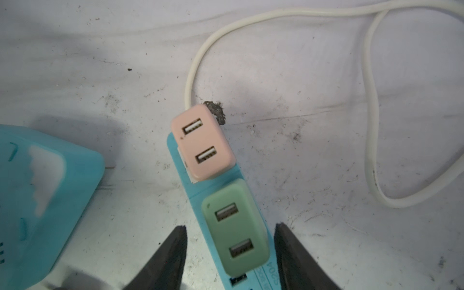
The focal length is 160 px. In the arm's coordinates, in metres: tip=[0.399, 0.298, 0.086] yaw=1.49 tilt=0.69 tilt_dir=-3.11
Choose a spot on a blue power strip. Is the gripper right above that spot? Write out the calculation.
Blue power strip: at (261, 279)
Where the gripper would land: (227, 233)
Error right in the image ≈ 0.022 m
Error up in the image ≈ -0.039 m
Image right, in the arm's axes = (cos(yaw), sin(yaw)) = (cos(1.49), sin(1.49)) = (0.081, 0.997)
Image up, in the arm's axes = (-sin(yaw), cos(yaw)) = (-0.997, 0.081)
Move = error right · image right + error up · image up = 0.022 · (0.081, 0.997) + (-0.039) · (-0.997, 0.081) = (0.041, 0.019) m
New position = tip + move = (0.399, 0.298) + (0.041, 0.019) = (0.440, 0.317) m
Distance to move = √(0.041² + 0.019²) = 0.045 m
Lined up (within 0.02 m)? 0.045 ≥ 0.02, so no
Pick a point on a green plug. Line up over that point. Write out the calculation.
Green plug: at (229, 208)
Where the gripper would land: (227, 233)
Error right in the image ≈ 0.003 m
Error up in the image ≈ 0.014 m
Image right, in the arm's axes = (cos(yaw), sin(yaw)) = (cos(1.49), sin(1.49)) = (0.081, 0.997)
Image up, in the arm's axes = (-sin(yaw), cos(yaw)) = (-0.997, 0.081)
Move = error right · image right + error up · image up = 0.003 · (0.081, 0.997) + 0.014 · (-0.997, 0.081) = (-0.014, 0.004) m
New position = tip + move = (0.399, 0.298) + (-0.014, 0.004) = (0.385, 0.302) m
Distance to move = √((-0.014)² + 0.004²) = 0.015 m
Lined up before moving (within 0.02 m)? 0.015 < 0.02, so yes
